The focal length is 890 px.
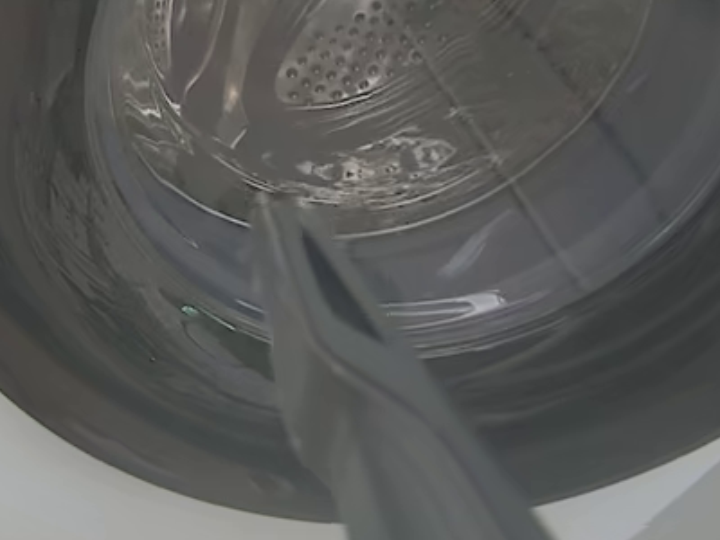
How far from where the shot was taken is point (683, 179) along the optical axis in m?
0.48

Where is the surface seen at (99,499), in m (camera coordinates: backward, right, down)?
(-0.550, -0.161, 0.146)

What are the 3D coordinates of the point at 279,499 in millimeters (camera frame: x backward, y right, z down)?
(-510, -46, 126)

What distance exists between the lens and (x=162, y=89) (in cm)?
42.4

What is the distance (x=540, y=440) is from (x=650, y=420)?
0.178 feet

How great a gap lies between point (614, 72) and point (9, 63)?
0.951ft

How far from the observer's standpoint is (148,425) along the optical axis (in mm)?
466

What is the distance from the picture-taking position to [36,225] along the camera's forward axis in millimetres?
397

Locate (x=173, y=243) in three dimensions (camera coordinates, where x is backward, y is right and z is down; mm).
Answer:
(-456, -95, -13)

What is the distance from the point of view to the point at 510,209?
0.51 m

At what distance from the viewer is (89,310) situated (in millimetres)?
428

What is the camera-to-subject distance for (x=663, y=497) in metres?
0.64

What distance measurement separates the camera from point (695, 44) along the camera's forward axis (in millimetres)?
446

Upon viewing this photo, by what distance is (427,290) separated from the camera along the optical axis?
1.685 feet
